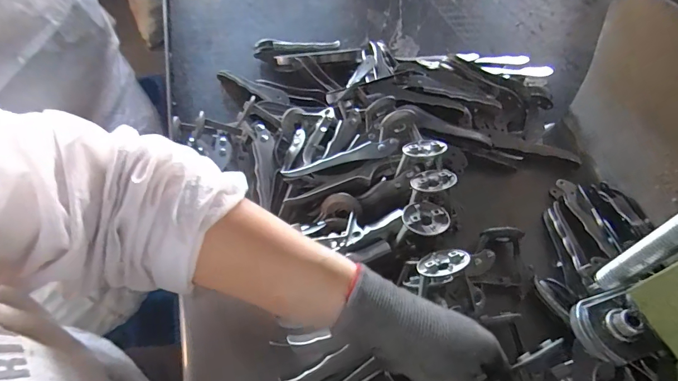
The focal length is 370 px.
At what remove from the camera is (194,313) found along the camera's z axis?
0.369m

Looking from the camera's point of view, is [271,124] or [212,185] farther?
[271,124]

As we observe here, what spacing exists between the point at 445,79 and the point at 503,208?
0.190m

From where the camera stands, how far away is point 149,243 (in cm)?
23.3

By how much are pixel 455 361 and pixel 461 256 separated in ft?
0.342

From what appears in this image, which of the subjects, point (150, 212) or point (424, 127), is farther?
point (424, 127)

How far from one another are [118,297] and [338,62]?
83.0 cm

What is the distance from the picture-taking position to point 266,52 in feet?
1.899

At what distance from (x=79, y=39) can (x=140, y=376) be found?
67.2 cm

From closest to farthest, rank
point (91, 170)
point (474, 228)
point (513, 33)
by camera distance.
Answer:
point (91, 170), point (474, 228), point (513, 33)

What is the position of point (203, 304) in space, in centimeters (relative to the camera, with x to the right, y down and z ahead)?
(-13.5, 11.3, 36.8)

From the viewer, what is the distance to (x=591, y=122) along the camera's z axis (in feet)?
1.502

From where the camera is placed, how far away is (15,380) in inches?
6.29

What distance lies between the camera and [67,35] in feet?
2.272

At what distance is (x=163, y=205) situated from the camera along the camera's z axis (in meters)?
0.229

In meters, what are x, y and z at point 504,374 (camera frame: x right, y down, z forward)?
(0.116, 0.128, 0.258)

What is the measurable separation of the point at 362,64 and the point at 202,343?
439mm

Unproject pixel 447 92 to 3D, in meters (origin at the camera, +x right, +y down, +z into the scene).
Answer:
(0.145, -0.131, 0.495)

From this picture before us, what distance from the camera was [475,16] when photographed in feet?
2.202

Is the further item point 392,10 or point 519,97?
point 392,10

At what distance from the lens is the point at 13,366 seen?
0.532ft

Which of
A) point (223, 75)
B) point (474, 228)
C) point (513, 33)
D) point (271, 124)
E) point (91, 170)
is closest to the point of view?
point (91, 170)

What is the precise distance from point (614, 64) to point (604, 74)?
1.8cm
